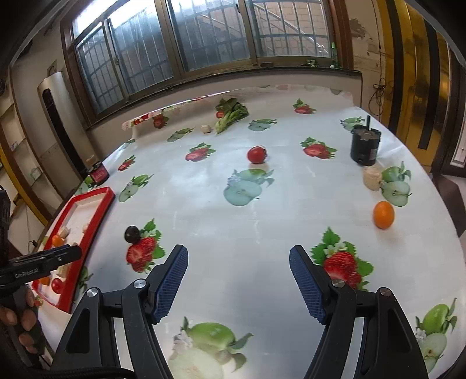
> In this photo, with respect to the beige block at (372, 178), does the small block at (206, 128) appear left or right?
A) left
B) right
A)
> Imagine someone sliding the red tomato at (256, 154) over to the black cup. Right or left, in the image?
A) right
B) left
A)
> Would a robot that picked up the small block at (206, 128) and carried it to the black cup need to move it farther from the camera or closer to the camera?
A) farther
B) closer
B)
